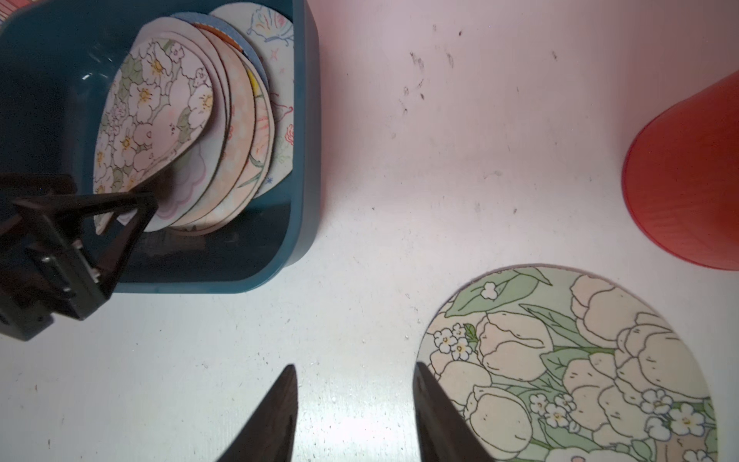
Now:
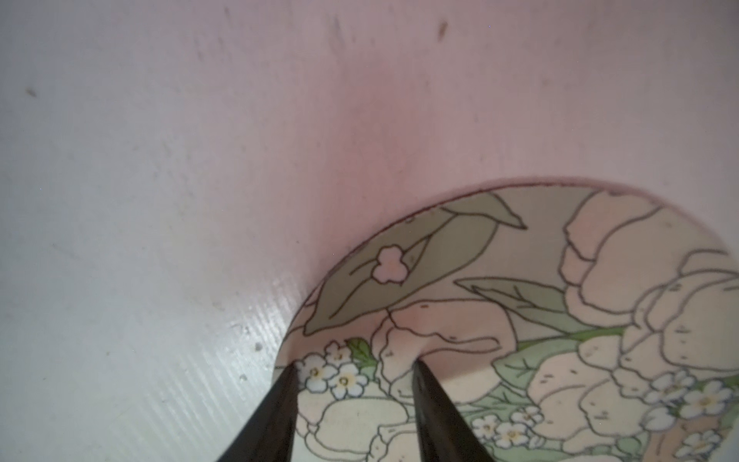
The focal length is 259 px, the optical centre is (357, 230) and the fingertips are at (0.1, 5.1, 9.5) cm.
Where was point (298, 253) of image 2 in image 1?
[450, 278]
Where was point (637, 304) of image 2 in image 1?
[617, 336]
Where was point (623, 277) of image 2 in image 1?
[605, 319]
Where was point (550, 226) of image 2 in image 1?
[563, 286]
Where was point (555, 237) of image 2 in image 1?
[566, 292]
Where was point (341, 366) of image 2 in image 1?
[459, 338]
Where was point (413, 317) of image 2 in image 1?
[498, 319]
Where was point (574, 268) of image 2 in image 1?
[578, 309]
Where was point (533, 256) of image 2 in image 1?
[556, 299]
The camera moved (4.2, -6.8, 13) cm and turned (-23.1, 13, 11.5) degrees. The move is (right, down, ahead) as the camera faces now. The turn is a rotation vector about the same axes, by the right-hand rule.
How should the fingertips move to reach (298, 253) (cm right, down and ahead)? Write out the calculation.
In image 1: (450, 278)
Lens distortion: small, but non-square pixels can throw off triangulation
Depth ≈ 8.2 cm
Right of the camera = (x - centre x) * depth / focal length = (298 - 357) * 8.2 / 259 = -1.9 cm
Down from the camera = (y - centre y) * depth / focal length = (253 - 230) * 8.2 / 259 = 0.7 cm
From the fingertips = (right, down, depth) - fingertips = (-1.9, 0.7, 8.2) - (0.1, 5.1, 9.5) = (-2.0, -4.4, -1.3) cm
Would closing now pinch that exact spot? no
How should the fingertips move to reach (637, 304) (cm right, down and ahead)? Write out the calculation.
In image 1: (617, 336)
Lens distortion: small, but non-square pixels can throw off triangulation
Depth ≈ 8.5 cm
Right of the camera = (x - centre x) * depth / focal length = (637 - 357) * 8.5 / 259 = 9.2 cm
Down from the camera = (y - centre y) * depth / focal length = (304 - 230) * 8.5 / 259 = 2.4 cm
From the fingertips = (right, down, depth) - fingertips = (9.2, 2.4, 8.5) - (0.1, 5.1, 9.5) = (9.1, -2.7, -1.0) cm
Would closing now pinch that exact spot? no
